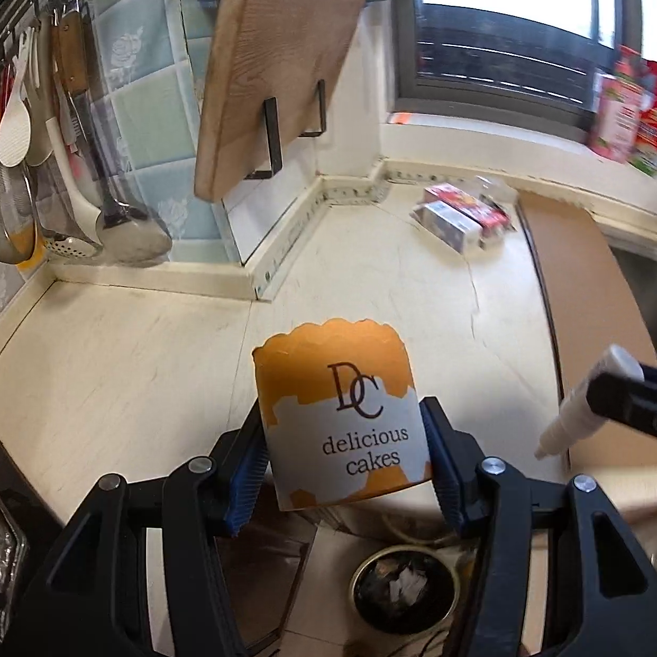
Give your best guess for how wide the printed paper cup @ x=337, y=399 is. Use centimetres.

4.7 centimetres

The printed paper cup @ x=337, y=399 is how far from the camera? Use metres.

0.087 metres

